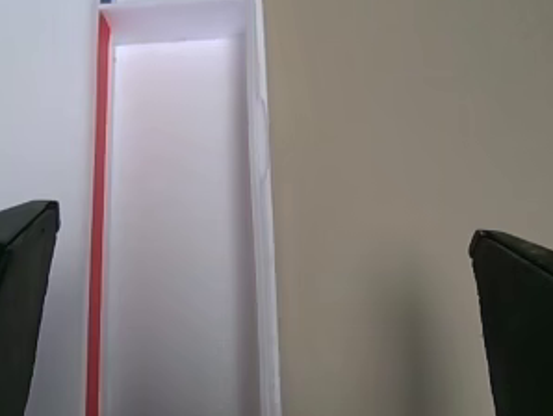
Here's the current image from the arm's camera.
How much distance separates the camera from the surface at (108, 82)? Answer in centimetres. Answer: 18.2 cm.
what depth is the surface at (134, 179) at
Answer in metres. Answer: 0.173 m.
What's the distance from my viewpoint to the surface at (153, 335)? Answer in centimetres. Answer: 16.1 cm.
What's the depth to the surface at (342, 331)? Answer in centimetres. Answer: 16.1 cm.
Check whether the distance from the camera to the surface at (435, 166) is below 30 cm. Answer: Yes.
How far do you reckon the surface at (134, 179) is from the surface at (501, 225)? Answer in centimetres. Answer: 8.4 cm.
